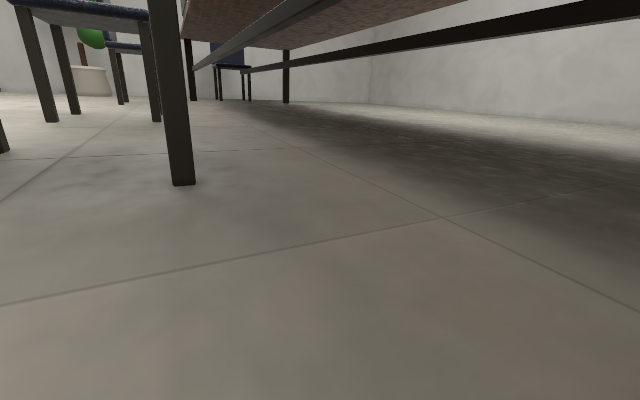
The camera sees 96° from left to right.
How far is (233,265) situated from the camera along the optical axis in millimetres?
303

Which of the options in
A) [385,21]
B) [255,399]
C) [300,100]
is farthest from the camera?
[300,100]

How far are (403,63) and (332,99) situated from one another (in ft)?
4.841

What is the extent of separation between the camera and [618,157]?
1.043 meters

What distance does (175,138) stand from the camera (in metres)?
0.501

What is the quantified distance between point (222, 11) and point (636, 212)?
2508 mm

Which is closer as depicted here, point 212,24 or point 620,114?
point 212,24

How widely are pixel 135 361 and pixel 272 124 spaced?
1466 mm

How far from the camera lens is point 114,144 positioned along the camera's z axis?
34.27 inches

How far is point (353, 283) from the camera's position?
283mm

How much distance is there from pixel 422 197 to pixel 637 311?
1.009ft

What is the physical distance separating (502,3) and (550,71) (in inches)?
43.81

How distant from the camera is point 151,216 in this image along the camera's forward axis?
407 mm

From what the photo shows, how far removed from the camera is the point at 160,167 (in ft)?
2.133

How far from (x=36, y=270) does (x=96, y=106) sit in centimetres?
249.7

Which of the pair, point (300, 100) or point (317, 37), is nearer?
point (317, 37)

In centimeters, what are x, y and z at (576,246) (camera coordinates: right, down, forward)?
(33.2, 6.0, 37.7)

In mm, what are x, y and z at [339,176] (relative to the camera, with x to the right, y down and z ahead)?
(43, -52, 644)

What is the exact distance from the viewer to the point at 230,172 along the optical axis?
63.6 cm

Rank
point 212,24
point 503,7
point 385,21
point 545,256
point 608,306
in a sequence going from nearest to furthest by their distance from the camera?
point 608,306, point 545,256, point 385,21, point 212,24, point 503,7

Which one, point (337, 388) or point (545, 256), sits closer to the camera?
point (337, 388)

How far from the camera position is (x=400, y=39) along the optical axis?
3.942 ft

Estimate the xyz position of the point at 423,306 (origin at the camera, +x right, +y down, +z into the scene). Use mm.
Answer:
(91, 94, 256)
